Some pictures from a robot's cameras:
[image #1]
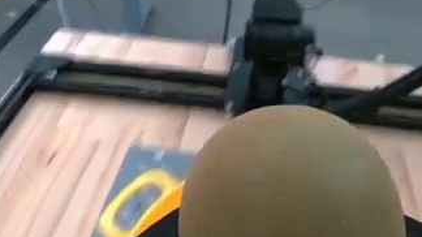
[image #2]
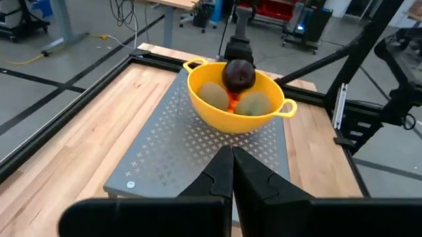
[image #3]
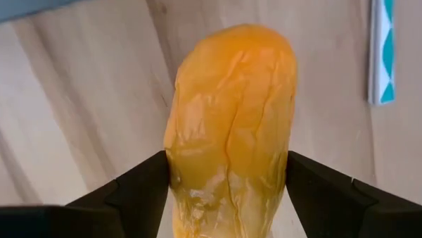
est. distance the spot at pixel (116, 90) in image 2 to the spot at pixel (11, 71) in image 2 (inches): 82.3
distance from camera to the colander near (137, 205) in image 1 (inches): 9.7
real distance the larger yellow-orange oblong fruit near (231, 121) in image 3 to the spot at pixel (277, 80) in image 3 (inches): 0.9
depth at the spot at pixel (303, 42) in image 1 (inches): 22.4
